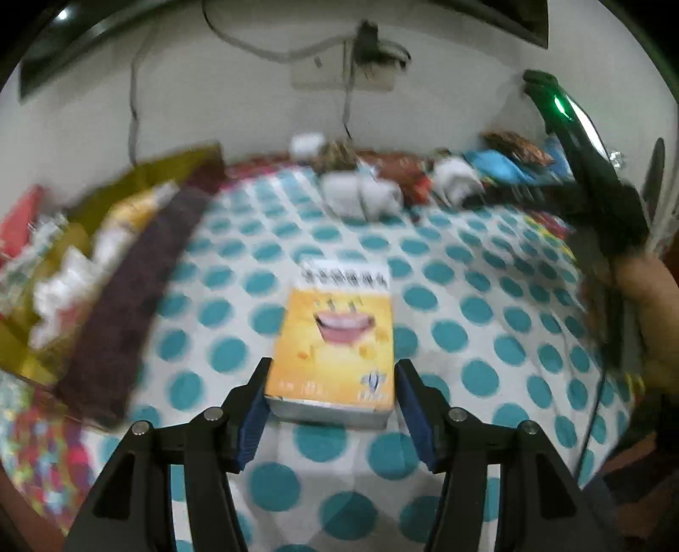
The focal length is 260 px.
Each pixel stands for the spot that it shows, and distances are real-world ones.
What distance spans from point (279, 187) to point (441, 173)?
0.189 meters

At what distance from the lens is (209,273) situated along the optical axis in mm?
186

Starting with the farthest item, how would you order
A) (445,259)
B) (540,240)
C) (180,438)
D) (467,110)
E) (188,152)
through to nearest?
(467,110), (188,152), (540,240), (445,259), (180,438)

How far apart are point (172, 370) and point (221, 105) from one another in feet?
1.344

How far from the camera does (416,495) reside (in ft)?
0.289

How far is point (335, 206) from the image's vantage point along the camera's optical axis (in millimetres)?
228

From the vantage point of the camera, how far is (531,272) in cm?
19.5

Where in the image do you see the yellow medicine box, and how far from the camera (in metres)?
[333,339], 0.110 metres

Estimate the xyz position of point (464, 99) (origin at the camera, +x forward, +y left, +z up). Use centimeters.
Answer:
(35.4, -25.1, 37.6)

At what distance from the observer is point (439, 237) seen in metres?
0.223

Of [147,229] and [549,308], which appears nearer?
[147,229]

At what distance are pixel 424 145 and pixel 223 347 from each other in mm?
492

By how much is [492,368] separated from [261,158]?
0.416 m

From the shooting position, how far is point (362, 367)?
102 millimetres

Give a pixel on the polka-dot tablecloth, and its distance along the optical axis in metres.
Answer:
[488, 322], 0.156 metres

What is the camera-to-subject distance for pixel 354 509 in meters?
0.085

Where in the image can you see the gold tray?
(55, 263)

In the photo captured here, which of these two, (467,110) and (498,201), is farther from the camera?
(467,110)

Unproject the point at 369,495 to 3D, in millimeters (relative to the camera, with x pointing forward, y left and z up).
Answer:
(90, -15, -90)

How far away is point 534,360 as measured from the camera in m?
0.133
